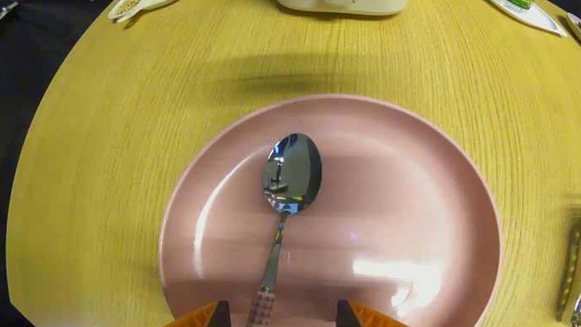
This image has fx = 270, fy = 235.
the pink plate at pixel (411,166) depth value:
0.16 m
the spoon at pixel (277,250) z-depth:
0.15 m
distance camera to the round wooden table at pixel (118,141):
0.22 m
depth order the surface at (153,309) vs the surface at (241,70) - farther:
the surface at (241,70)
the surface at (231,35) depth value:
0.24 m
